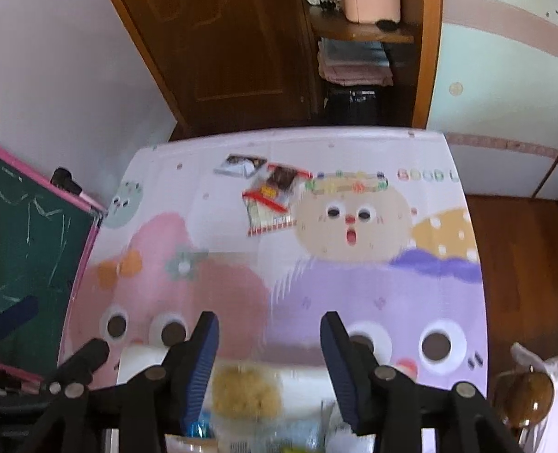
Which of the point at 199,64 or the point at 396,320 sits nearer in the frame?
the point at 396,320

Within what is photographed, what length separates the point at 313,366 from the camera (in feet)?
0.979

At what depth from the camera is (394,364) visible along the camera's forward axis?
281 millimetres

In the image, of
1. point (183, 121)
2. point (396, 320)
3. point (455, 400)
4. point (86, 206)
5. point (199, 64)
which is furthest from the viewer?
point (183, 121)

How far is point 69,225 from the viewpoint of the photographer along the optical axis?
0.607m

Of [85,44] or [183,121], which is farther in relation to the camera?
[183,121]

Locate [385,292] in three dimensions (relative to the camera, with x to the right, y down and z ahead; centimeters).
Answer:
(13.4, 8.0, 32.8)

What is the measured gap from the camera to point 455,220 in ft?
1.170

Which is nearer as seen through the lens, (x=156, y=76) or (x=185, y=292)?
(x=185, y=292)

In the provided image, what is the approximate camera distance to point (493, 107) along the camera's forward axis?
2.261ft

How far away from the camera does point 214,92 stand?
1.455m

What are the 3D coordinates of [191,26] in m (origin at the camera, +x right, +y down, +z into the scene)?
(-0.411, -0.991, 1.084)

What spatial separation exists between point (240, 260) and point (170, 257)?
0.119 metres

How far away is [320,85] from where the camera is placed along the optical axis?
4.422 feet

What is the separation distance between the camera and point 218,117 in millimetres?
1616

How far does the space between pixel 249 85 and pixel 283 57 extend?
256 millimetres

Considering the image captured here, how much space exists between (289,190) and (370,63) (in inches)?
33.44

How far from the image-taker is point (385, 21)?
658mm

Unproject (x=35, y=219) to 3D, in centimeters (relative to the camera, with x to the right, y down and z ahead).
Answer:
(-61.3, -3.2, 51.9)

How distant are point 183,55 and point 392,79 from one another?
1042mm

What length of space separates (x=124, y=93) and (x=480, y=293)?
1.542 m

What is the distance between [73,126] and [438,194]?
1235mm

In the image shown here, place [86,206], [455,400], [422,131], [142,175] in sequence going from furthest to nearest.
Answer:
[86,206] → [142,175] → [422,131] → [455,400]
